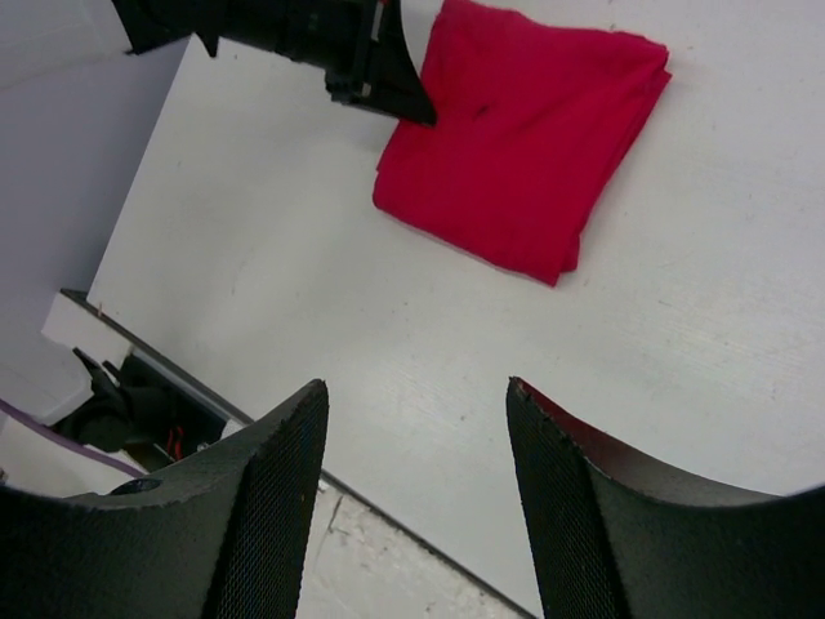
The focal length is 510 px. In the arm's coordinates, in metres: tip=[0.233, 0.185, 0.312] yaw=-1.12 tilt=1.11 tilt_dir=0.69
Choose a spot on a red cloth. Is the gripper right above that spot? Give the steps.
Red cloth: pixel (543, 106)
Going straight down, the gripper lands at: (582, 398)
Gap right in the picture ≈ -0.013 m
Gap up in the picture ≈ 0.245 m
Picture right, in the arm's axes = (cos(yaw), sin(yaw)) = (cos(-1.12), sin(-1.12)) = (0.436, -0.900)
Picture up, in the arm's axes = (-sin(yaw), cos(yaw)) = (0.900, 0.436)
Move = gap right * picture right + gap up * picture up = -0.013 * (0.436, -0.900) + 0.245 * (0.900, 0.436) = (0.215, 0.119) m
New position = tip + move = (0.233, 0.185) + (0.215, 0.119) = (0.448, 0.304) m
Distance to move = sqrt(0.215^2 + 0.119^2) = 0.246 m
Lined up (within 0.02 m)? 0.246 >= 0.02, so no
